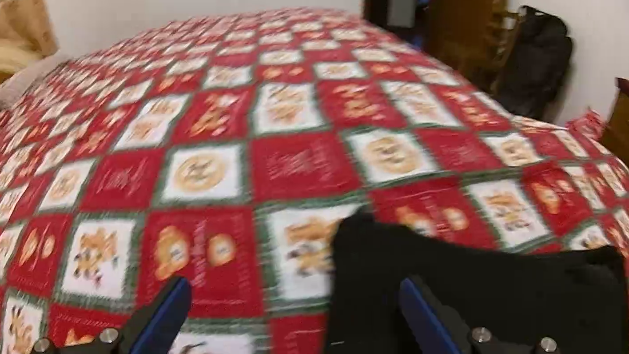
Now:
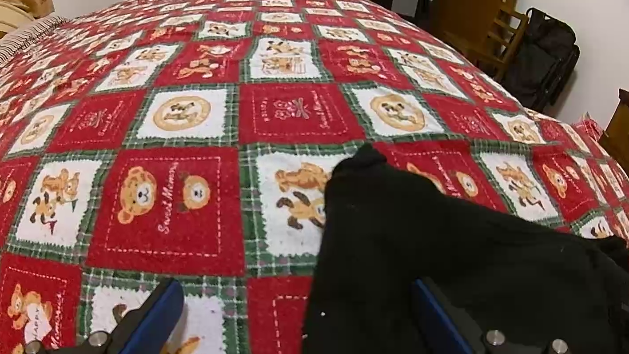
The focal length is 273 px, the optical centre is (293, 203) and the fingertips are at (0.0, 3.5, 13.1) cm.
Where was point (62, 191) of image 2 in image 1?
[102, 249]
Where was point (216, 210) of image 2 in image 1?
[239, 264]
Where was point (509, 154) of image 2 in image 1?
[498, 180]
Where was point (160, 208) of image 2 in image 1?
[192, 265]
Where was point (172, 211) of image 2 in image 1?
[203, 267]
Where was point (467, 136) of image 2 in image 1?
[457, 171]
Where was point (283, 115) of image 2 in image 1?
[289, 170]
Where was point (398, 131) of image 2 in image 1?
[392, 175]
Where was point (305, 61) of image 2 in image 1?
[306, 108]
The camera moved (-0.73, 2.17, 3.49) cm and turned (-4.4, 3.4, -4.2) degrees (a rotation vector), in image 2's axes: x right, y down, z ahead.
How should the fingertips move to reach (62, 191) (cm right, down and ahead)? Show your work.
Same point in image 1: (102, 249)
Lens distortion: too large to triangulate
Depth by eye ≈ 14.8 cm
Right of the camera ≈ -17.2 cm
Down from the camera ≈ -0.8 cm
Offset = (right, down, depth) - fingertips = (-17.2, -0.8, 14.8) - (0.0, 3.5, 13.1) = (-17.2, -4.3, 1.7) cm
Would closing now pinch that exact spot? no
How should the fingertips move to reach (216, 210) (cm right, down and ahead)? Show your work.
Same point in image 1: (239, 264)
Lens distortion: too large to triangulate
Depth by eye ≈ 15.1 cm
Right of the camera = (x - centre x) × depth / focal length = (216 - 293) × 15.1 / 273 = -4.3 cm
Down from the camera = (y - centre y) × depth / focal length = (210 - 203) × 15.1 / 273 = 0.4 cm
Offset = (right, down, depth) - fingertips = (-4.3, 0.4, 15.1) - (0.0, 3.5, 13.1) = (-4.3, -3.1, 2.0) cm
Would closing now pinch that exact spot? no
